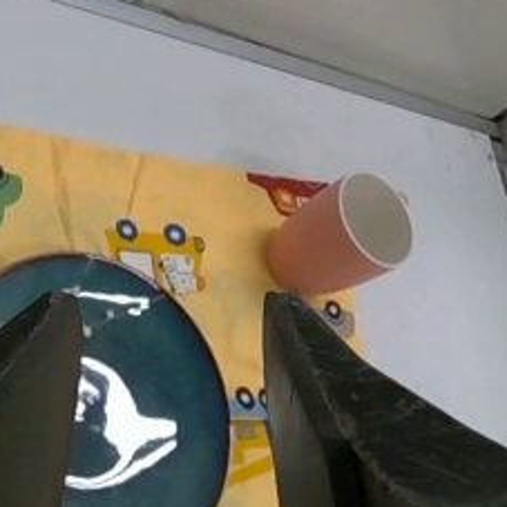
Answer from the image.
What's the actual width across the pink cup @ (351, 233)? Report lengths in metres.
0.077 m
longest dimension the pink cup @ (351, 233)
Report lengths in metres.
0.120 m
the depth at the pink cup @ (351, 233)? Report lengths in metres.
0.717 m
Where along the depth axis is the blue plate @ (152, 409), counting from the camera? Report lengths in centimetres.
59.6 cm
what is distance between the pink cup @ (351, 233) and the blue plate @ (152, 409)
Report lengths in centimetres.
23.0 cm
